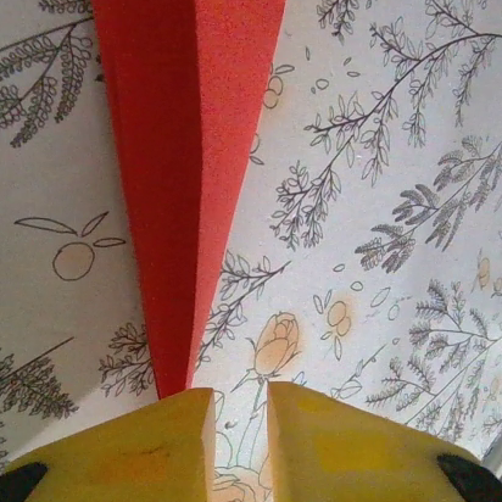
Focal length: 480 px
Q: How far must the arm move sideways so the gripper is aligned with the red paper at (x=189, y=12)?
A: 11 millimetres left
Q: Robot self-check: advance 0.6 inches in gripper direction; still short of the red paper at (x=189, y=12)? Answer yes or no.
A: yes
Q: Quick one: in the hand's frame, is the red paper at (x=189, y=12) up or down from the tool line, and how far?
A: 70 millimetres up
